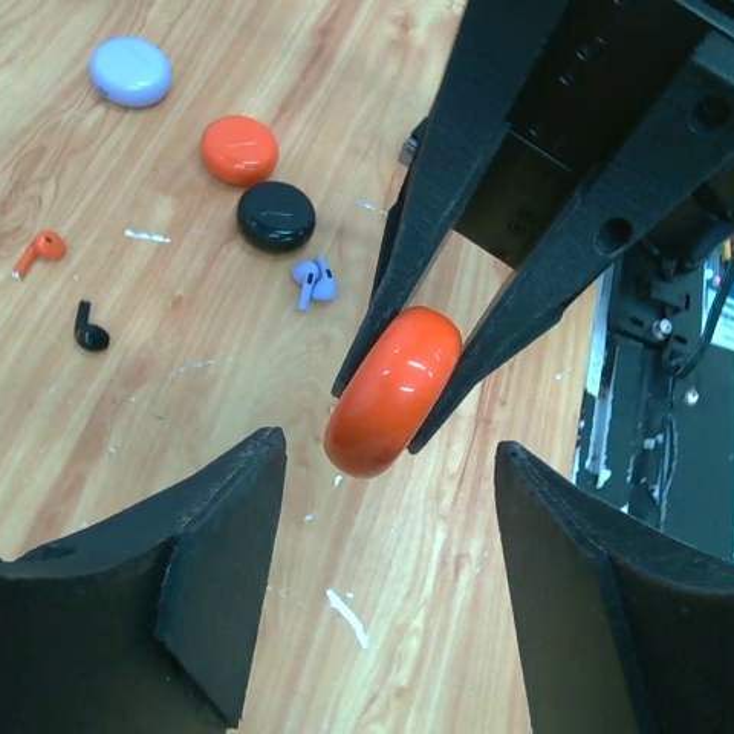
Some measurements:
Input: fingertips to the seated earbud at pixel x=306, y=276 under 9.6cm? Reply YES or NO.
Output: NO
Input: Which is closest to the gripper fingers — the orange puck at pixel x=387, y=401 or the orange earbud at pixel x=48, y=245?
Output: the orange puck
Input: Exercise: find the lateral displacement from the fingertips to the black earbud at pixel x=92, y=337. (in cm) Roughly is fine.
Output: left by 16cm
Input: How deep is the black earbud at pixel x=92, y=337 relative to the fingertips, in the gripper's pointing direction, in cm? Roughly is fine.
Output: 14cm
